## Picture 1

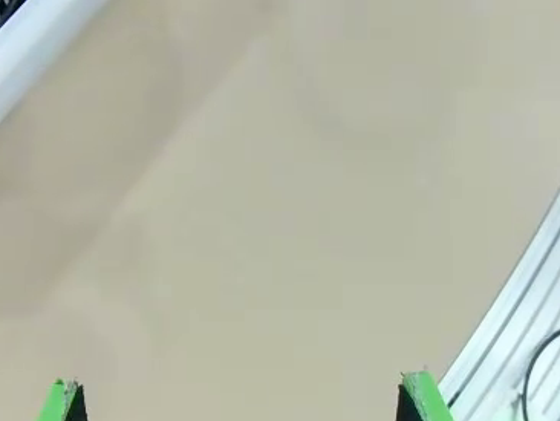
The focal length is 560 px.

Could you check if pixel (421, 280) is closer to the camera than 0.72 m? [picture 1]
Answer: Yes.
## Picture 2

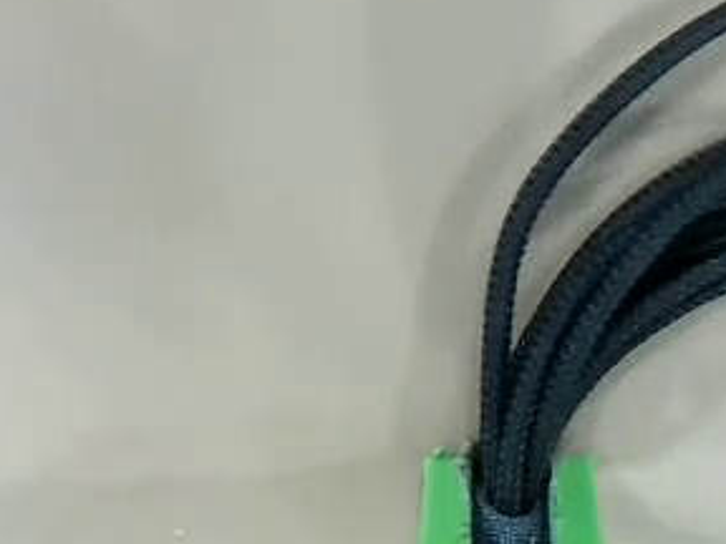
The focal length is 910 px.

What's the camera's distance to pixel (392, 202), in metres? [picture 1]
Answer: 0.420 m.
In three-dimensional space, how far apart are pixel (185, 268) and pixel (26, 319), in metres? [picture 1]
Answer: Somewhere around 0.121 m.
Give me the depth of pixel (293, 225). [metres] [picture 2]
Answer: It's about 0.147 m away.
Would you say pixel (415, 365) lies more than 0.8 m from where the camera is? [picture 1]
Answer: No.
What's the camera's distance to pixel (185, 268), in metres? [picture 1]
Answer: I'd estimate 0.385 m.
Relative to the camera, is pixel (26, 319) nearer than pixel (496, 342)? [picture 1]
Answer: Yes.
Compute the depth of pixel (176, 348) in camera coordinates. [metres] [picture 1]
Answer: Roughly 0.378 m from the viewpoint.
